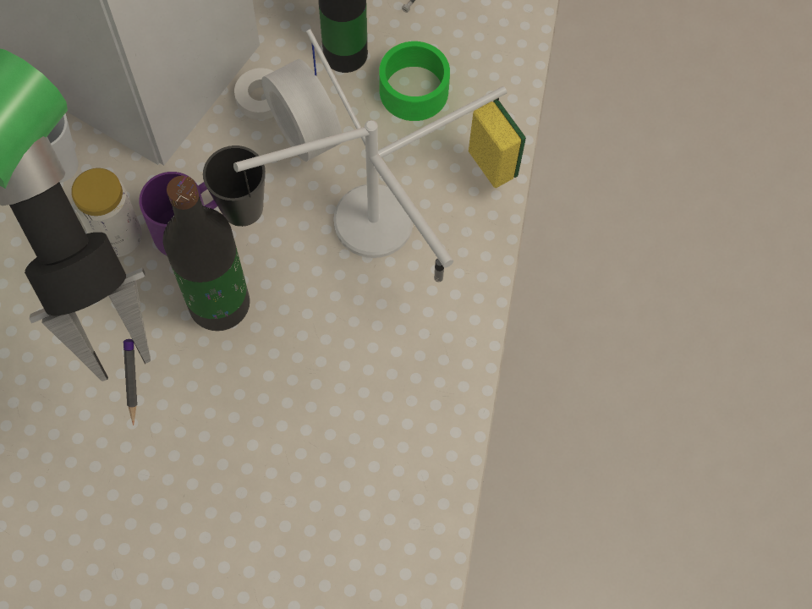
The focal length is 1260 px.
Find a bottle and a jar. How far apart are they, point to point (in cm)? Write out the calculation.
Bottle: pixel (205, 259), depth ≈ 135.6 cm
Jar: pixel (106, 209), depth ≈ 145.6 cm
Offset across the image ≈ 14.3 cm
Depth offset = 145.6 − 135.6 = 10.0 cm
Total distance = √(offset across the image² + depth offset²) = √(14.3² + 10.0²) = 17.4 cm
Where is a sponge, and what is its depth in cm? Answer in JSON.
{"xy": [496, 143], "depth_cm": 146.4}
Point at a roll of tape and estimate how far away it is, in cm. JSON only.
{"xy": [300, 106], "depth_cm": 147.8}
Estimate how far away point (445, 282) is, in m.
1.563
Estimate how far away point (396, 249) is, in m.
1.571
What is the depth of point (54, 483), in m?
1.461
